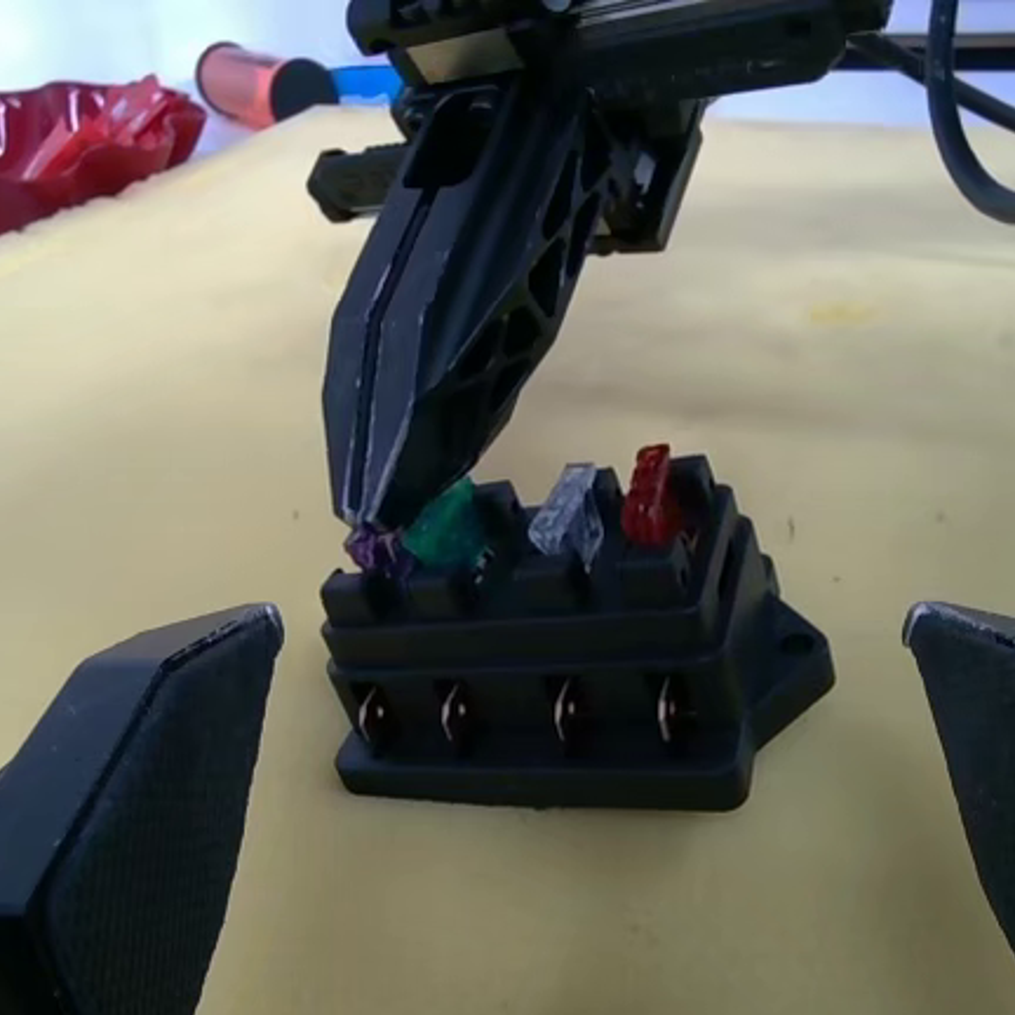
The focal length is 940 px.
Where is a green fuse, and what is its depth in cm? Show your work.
Pixel: (447, 539)
Opposite edges: (429, 505), (482, 558)
Size in the image = √((482 - 429)² + (558 - 505)²) = 75 px
True size ≈ 1.2 cm
Distance from the camera = focal length × true size / size in the image = 940 × 1.2 / 75 = 15.0 cm
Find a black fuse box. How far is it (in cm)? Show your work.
Pixel: (532, 682)
Opposite edges: (329, 674), (808, 622)
Size in the image = √((808 - 329)² + (674 - 622)²) = 482 px
True size ≈ 7.6 cm
Distance from the camera = focal length × true size / size in the image = 940 × 7.6 / 482 = 14.8 cm
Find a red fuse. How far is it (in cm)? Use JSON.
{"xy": [651, 511], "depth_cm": 13.2}
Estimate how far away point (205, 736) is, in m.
0.080
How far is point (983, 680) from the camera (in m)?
0.088
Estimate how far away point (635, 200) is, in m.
0.176
